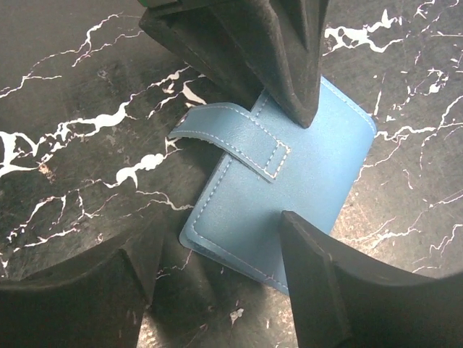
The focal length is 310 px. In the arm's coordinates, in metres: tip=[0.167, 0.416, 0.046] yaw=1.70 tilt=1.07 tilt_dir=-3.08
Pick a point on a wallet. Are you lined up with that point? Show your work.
Wallet: at (289, 166)
Going straight down, the gripper lands at: (208, 214)
Gap right in the picture ≈ 0.039 m
Gap up in the picture ≈ 0.023 m
Picture right, in the arm's axes = (cos(yaw), sin(yaw)) = (cos(1.70), sin(1.70)) = (-0.129, 0.992)
Picture up, in the arm's axes = (-sin(yaw), cos(yaw)) = (-0.992, -0.129)
Move = gap right · picture right + gap up · picture up = 0.039 · (-0.129, 0.992) + 0.023 · (-0.992, -0.129) = (-0.028, 0.036) m
New position = tip + move = (0.167, 0.416) + (-0.028, 0.036) = (0.139, 0.452) m
Distance to move = √((-0.028)² + 0.036²) = 0.046 m
Lined up (within 0.02 m)? 0.046 ≥ 0.02, so no
